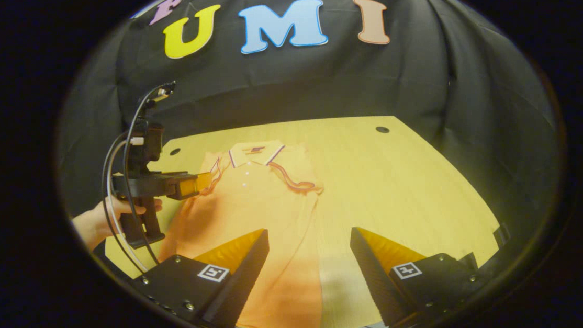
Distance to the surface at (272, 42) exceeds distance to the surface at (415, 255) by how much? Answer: It's 39.1 cm farther away.
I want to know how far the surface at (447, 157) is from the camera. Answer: Approximately 49.6 cm.
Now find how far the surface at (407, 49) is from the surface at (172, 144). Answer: Around 113.5 cm.
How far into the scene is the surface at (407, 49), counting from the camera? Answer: It's about 39.8 cm away.
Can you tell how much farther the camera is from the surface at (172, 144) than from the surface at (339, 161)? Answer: It's 21.1 cm deeper.
